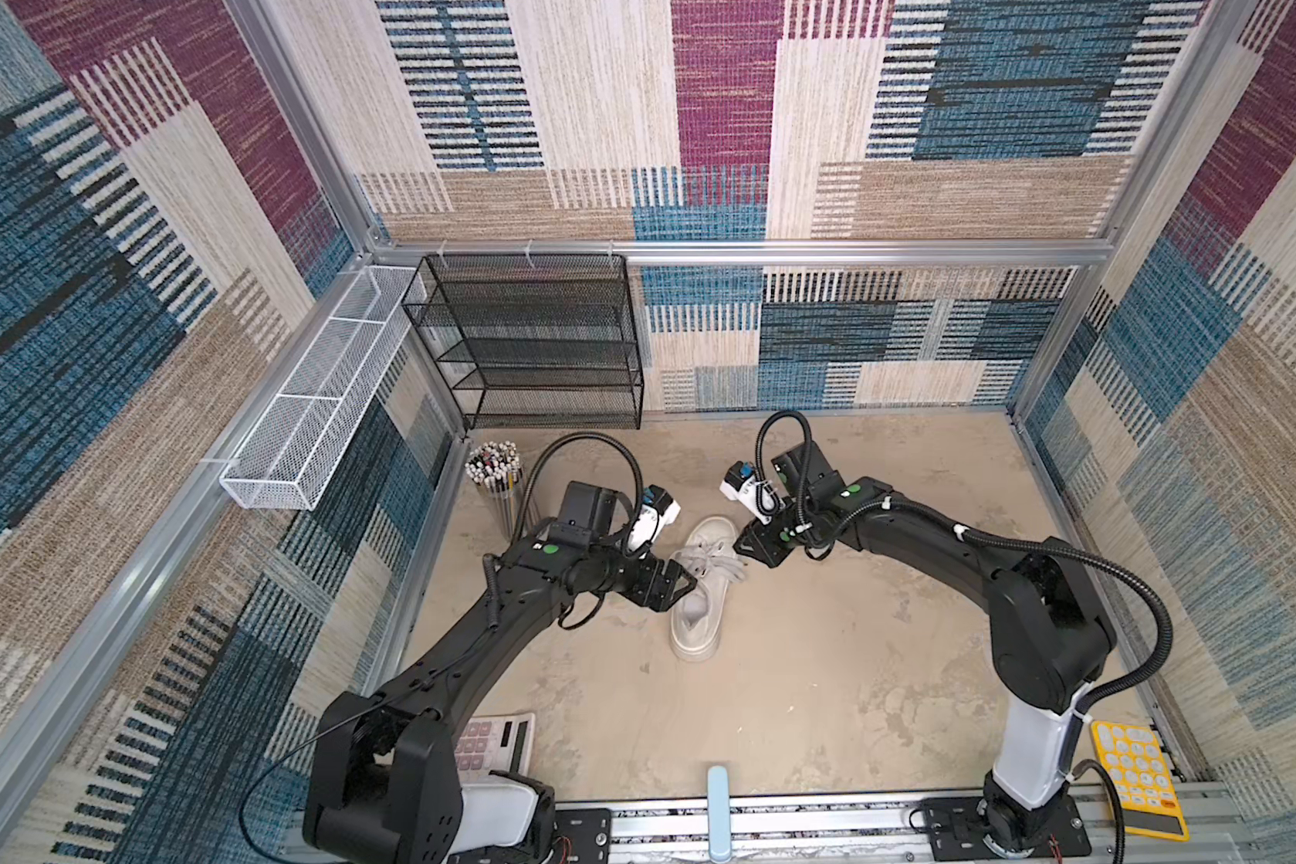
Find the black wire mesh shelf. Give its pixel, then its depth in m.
(514, 336), 1.105 m
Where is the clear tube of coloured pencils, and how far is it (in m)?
(496, 469), 0.905 m
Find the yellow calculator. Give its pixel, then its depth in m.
(1135, 751), 0.804 m
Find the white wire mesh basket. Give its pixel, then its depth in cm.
(296, 445), 72.9 cm
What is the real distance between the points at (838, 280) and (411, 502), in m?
0.879
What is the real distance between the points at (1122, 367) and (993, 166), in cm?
38.5
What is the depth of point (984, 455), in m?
1.162
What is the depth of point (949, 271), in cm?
102.2
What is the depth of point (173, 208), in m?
0.614
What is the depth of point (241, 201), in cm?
70.6
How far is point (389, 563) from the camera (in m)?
1.013
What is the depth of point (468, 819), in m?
0.529
